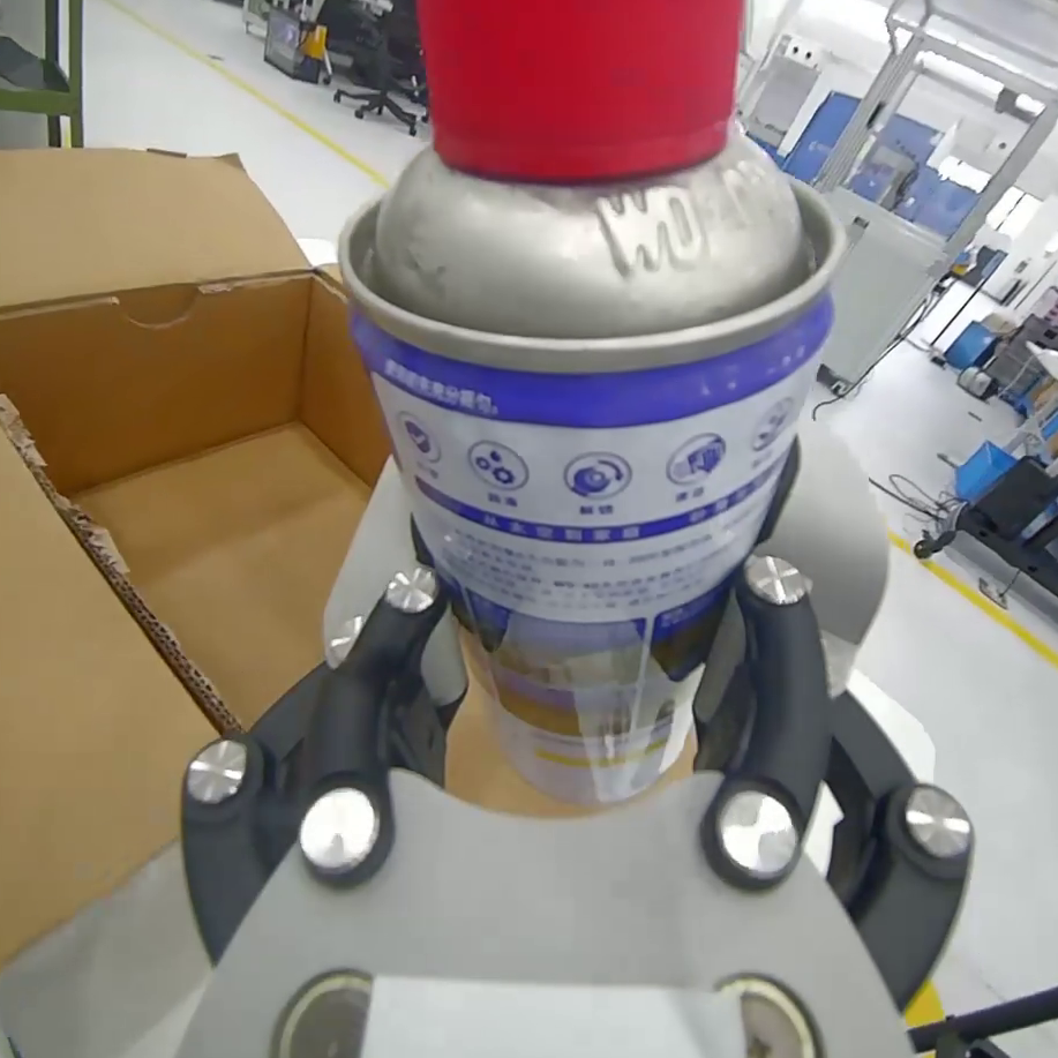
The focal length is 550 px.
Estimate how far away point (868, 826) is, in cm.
7.0
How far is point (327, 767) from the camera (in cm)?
6.6
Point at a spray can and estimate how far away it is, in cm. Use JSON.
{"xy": [594, 310], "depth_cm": 5.8}
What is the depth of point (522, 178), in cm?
5.8
